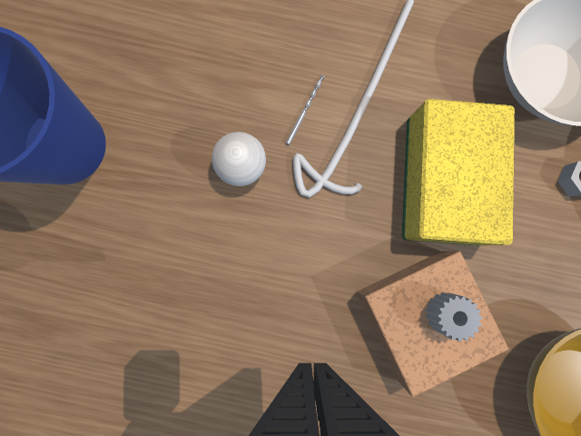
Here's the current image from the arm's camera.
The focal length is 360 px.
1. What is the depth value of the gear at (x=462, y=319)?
The camera depth at the gear at (x=462, y=319) is 23.3 centimetres.
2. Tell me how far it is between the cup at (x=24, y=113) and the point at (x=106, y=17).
Going straight from the cup at (x=24, y=113) to the point at (x=106, y=17) covers 10.3 centimetres.
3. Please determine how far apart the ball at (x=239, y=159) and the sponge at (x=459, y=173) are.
The actual distance between the ball at (x=239, y=159) and the sponge at (x=459, y=173) is close to 15.4 centimetres.
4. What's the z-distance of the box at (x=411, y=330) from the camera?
Judging by eye, the box at (x=411, y=330) is 24.6 centimetres from the camera.
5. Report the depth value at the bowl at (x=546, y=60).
From the lens, the bowl at (x=546, y=60) is about 29.5 centimetres away.
